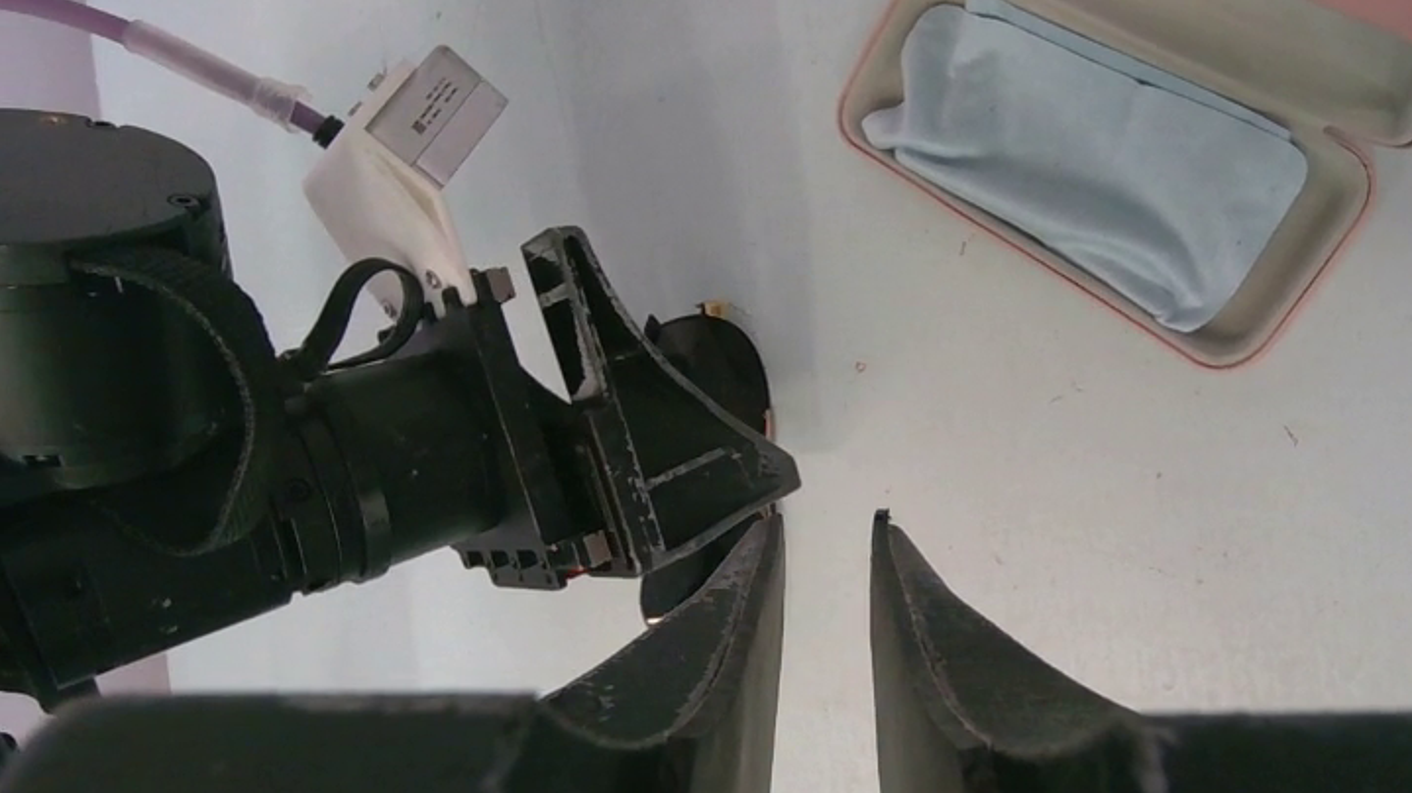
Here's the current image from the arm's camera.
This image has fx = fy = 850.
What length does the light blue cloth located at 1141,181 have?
around 13.4 cm
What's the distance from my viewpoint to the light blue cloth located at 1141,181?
It's 25.4 cm away.
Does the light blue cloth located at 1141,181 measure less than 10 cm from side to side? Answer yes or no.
yes
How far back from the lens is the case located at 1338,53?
19.1 cm, roughly.
